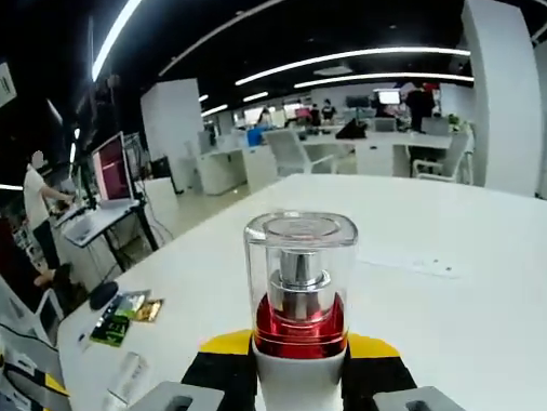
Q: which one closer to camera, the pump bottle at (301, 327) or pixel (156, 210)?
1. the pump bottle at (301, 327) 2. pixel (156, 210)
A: 1
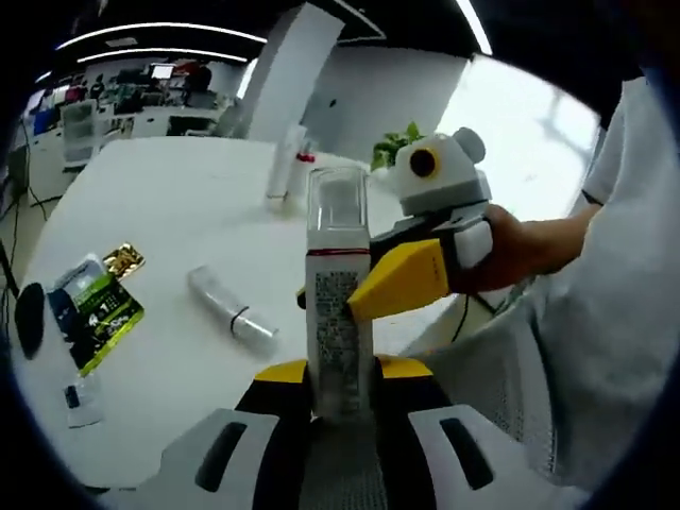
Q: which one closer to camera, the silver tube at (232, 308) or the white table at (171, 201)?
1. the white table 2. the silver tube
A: 2
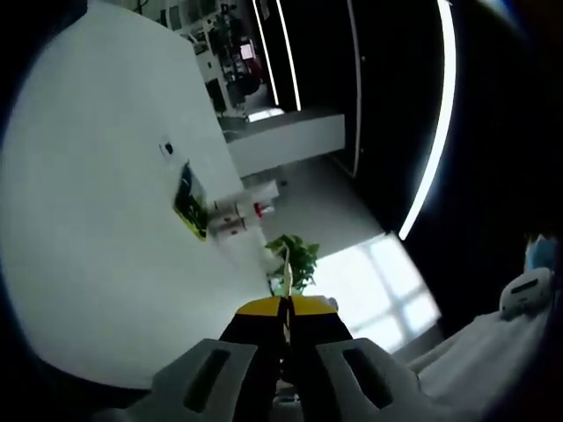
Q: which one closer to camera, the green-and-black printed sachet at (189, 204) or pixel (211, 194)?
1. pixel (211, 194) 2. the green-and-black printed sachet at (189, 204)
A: 2
